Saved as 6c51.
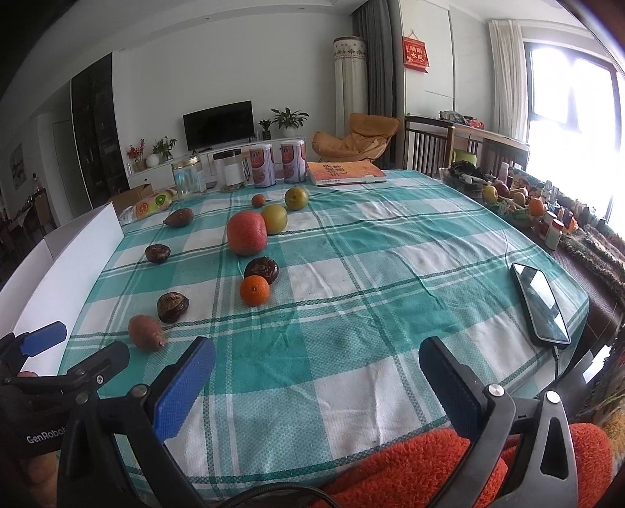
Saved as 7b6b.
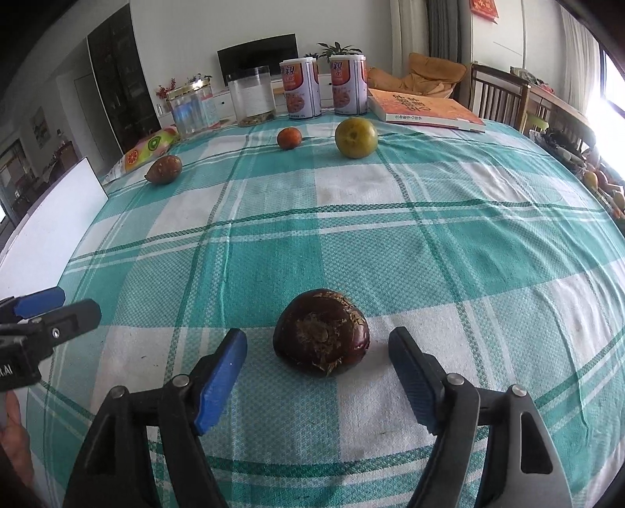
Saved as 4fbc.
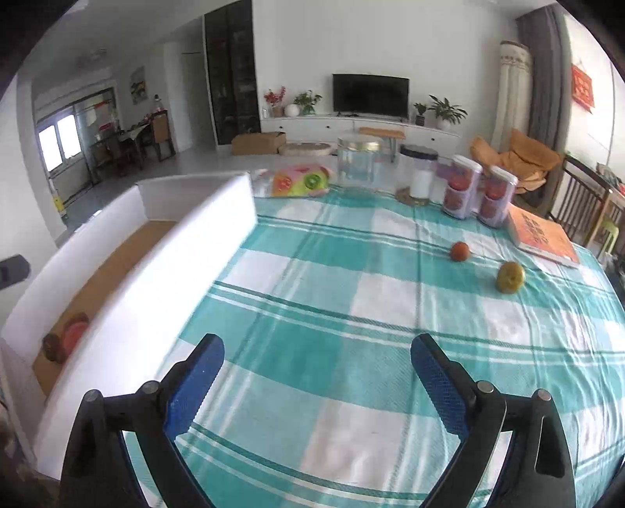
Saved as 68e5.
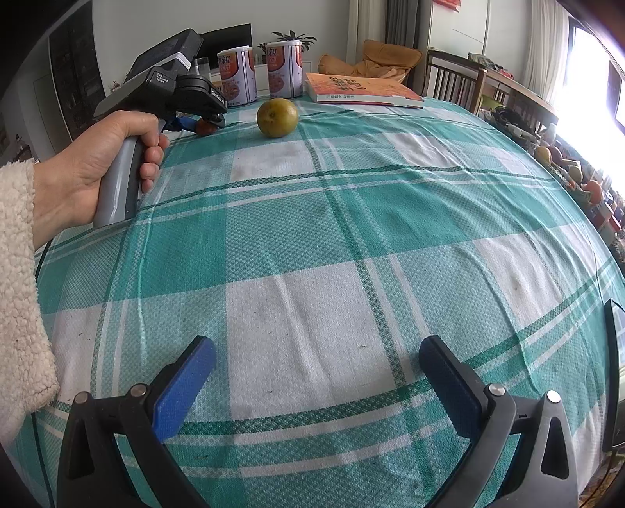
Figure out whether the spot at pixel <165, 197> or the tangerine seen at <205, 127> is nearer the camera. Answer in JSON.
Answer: {"answer": "spot at pixel <165, 197>"}
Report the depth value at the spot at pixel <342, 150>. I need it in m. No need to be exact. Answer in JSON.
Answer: {"answer_m": 0.22}
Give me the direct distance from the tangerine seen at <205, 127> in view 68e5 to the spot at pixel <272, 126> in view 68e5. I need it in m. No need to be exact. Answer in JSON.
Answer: {"answer_m": 0.11}
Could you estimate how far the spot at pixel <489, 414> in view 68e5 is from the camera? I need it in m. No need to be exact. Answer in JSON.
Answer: {"answer_m": 0.05}
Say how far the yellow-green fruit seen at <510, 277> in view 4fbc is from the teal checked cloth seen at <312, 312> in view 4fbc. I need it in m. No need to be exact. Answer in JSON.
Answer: {"answer_m": 0.28}
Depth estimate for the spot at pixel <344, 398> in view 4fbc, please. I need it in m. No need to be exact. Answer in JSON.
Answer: {"answer_m": 0.20}
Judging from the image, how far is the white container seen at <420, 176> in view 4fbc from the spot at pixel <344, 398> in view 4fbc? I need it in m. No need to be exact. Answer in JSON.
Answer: {"answer_m": 0.41}
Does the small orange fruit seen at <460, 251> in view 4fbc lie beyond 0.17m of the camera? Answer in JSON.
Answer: {"answer": true}
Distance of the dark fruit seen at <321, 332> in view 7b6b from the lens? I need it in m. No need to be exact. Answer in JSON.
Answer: {"answer_m": 0.10}
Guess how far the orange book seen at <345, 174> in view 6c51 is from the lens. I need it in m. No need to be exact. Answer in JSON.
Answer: {"answer_m": 0.62}
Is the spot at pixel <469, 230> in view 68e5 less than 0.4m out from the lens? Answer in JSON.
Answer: {"answer": true}
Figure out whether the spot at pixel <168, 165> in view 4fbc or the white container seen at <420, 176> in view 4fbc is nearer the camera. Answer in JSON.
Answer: {"answer": "white container seen at <420, 176> in view 4fbc"}
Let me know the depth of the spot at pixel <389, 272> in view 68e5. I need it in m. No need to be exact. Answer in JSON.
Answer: {"answer_m": 0.14}
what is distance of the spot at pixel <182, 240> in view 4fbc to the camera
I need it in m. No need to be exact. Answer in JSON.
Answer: {"answer_m": 0.24}
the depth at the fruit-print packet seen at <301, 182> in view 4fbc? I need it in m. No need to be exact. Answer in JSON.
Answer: {"answer_m": 0.47}
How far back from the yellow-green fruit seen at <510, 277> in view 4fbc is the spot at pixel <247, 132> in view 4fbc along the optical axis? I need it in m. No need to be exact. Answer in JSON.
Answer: {"answer_m": 2.47}
